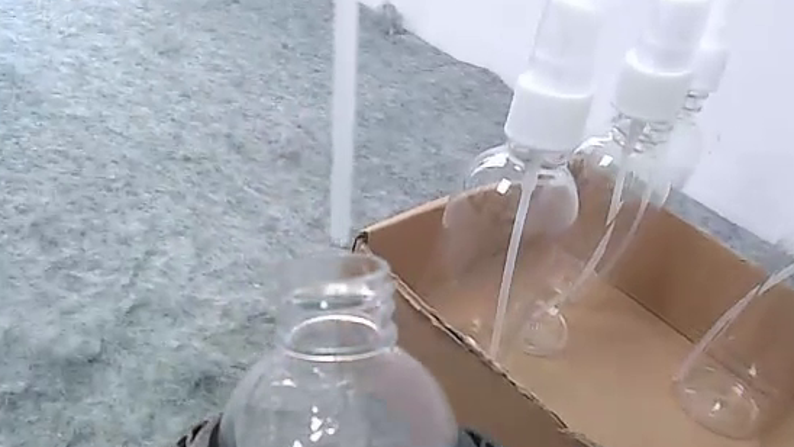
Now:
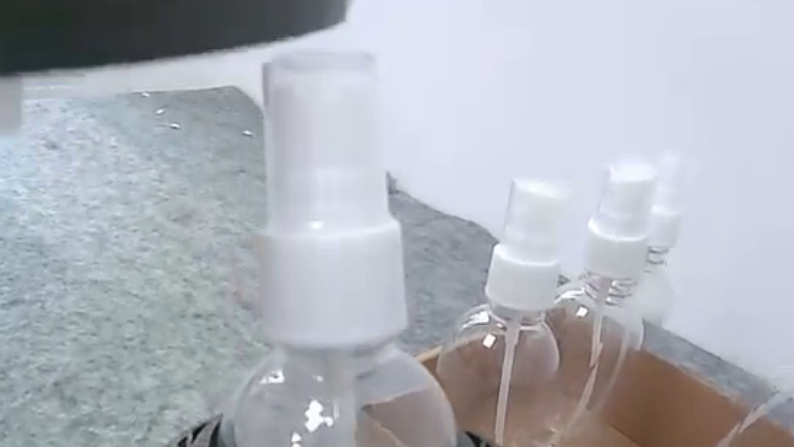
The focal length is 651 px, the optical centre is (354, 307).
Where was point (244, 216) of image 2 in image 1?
[236, 52]
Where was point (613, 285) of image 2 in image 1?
[644, 131]
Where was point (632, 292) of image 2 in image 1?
[665, 139]
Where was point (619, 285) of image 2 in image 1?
[651, 130]
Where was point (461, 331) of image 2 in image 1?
[473, 176]
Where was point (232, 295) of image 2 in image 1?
[224, 137]
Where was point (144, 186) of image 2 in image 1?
[126, 13]
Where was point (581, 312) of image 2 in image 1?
[605, 161]
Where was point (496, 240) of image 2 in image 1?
[509, 86]
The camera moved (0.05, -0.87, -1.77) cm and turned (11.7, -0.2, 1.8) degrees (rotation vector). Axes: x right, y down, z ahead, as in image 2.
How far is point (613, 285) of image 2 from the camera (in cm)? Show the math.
Match in image 1: (644, 131)
Lens distortion: small
With the camera's turn undone = (644, 131) rotated by (-11.7, 0.2, -1.8) degrees = (633, 259)
Shift in y = 259 − 285 = -26 px
Pixels from centre = 259 − 307 = -48 px
Depth = (focal length × move down − pixels from centre × move ahead) / shift = (651 × (-0.87) − (-48) × (-1.77)) / (-26) = (-566.37 − 84.96) / (-26) = -651.33 / (-26) = 25.1 cm
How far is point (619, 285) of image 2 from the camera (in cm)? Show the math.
Match in image 1: (651, 130)
Lens distortion: small
With the camera's turn undone = (651, 130) rotated by (-11.7, 0.2, -1.8) degrees = (640, 258)
Shift in y = 258 − 285 = -27 px
Pixels from centre = 258 − 307 = -49 px
Depth = (focal length × move down − pixels from centre × move ahead) / shift = (651 × (-0.87) − (-49) × (-1.77)) / (-27) = (-566.37 − 86.73) / (-27) = -653.1 / (-27) = 24.2 cm
